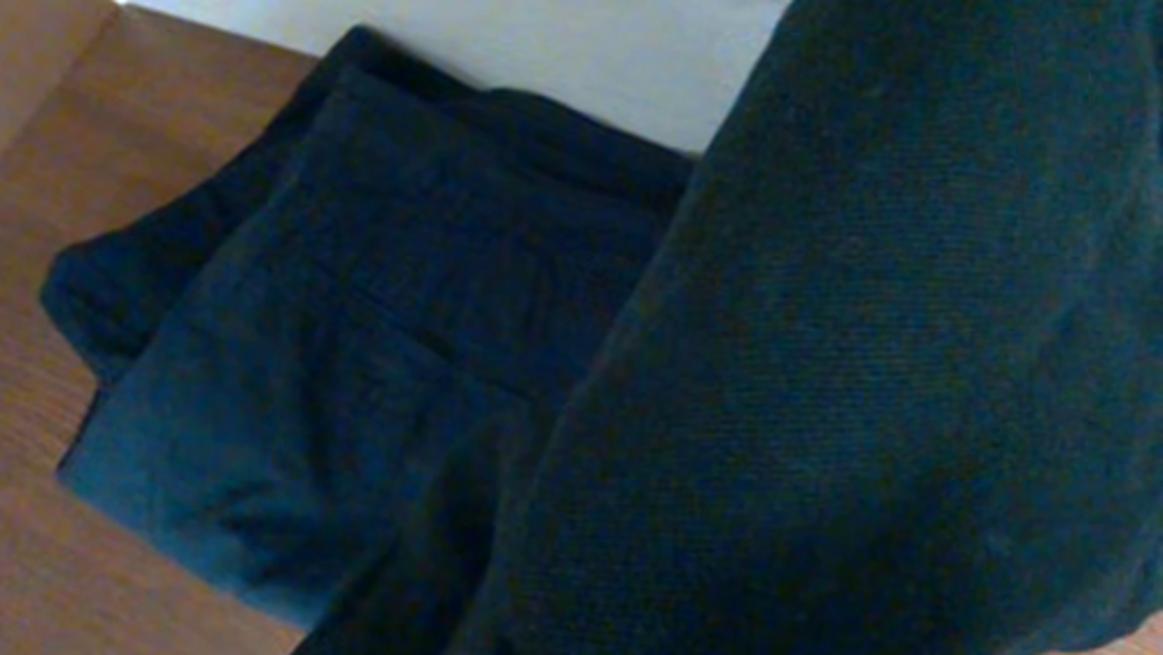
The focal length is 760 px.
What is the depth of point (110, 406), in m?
0.347
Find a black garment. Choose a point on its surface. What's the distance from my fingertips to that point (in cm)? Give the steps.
Where the fingertips would meet: pixel (561, 572), depth ≈ 9.5 cm
Black garment: pixel (367, 294), depth ≈ 35.6 cm
Forward = object depth - fingertip depth = 35.6 - 9.5 = 26.1 cm
Right of the fingertips ≈ -9.4 cm
Down from the fingertips ≈ -3.8 cm
Straight-line distance = √(forward² + right² + down²) = √(26.1² + (-9.4)² + (-3.8)²) = 28.0 cm
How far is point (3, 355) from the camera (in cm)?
40.5
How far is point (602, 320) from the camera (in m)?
0.327
